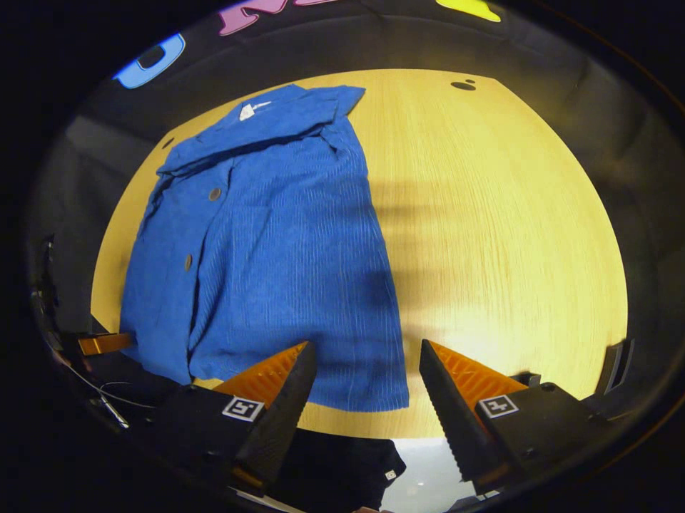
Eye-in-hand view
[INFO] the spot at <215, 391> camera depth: 73 millimetres.
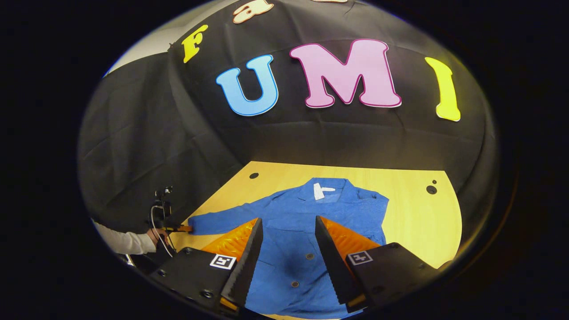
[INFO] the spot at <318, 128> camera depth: 591 millimetres.
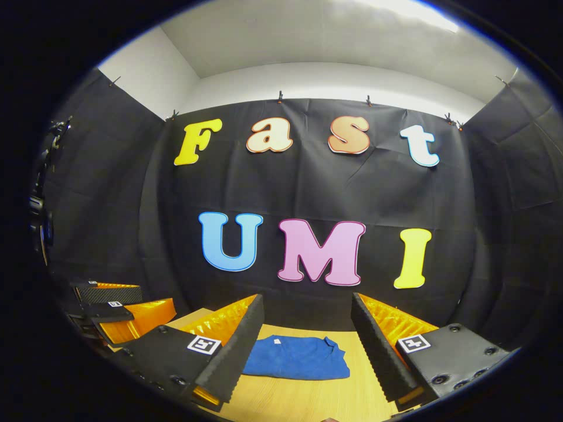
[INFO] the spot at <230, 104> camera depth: 1004 millimetres.
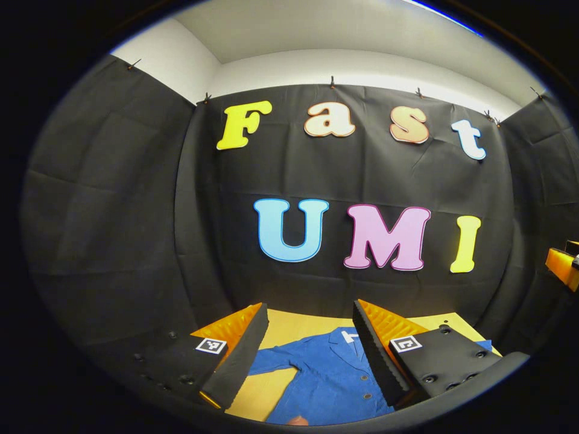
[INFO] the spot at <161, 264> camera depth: 792 millimetres.
